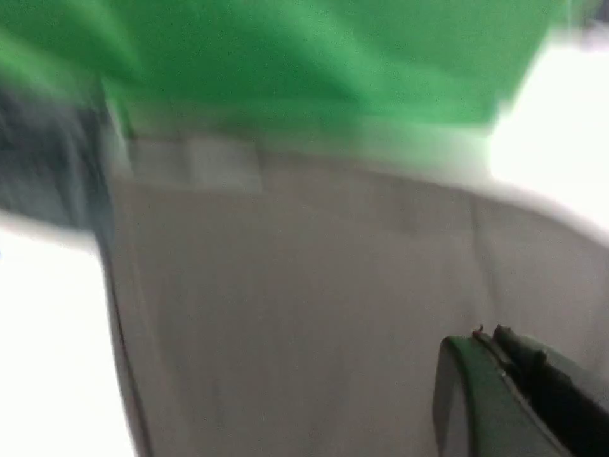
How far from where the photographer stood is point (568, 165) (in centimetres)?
70.4

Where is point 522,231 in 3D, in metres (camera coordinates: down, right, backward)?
(0.004, 0.212, -0.576)

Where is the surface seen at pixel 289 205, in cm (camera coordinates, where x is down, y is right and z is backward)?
(-2.0, -1.3, -50.9)

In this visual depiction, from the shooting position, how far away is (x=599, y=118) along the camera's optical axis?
0.832m

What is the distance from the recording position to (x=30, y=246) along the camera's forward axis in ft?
1.311

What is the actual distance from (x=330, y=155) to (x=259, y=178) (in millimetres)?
95

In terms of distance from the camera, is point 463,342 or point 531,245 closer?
point 463,342

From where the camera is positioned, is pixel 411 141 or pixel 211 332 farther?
pixel 411 141

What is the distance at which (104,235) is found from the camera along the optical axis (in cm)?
42.5

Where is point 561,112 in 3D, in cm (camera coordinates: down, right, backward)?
(-15.9, 34.9, -81.1)

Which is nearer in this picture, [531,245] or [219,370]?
[219,370]

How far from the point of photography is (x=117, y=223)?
17.26 inches

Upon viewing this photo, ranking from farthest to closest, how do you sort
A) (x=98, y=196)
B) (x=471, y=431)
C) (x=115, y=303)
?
(x=98, y=196) → (x=115, y=303) → (x=471, y=431)

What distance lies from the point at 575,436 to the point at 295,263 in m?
0.370

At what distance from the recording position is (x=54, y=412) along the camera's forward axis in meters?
0.317

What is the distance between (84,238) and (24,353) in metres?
0.105

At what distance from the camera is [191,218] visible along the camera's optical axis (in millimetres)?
465

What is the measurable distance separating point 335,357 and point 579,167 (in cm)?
46.4

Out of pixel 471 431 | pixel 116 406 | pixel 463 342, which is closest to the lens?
pixel 471 431

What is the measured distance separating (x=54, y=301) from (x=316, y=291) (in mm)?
187

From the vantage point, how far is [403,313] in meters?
0.449

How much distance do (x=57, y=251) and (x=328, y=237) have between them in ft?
0.713

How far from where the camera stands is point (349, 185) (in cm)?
55.9
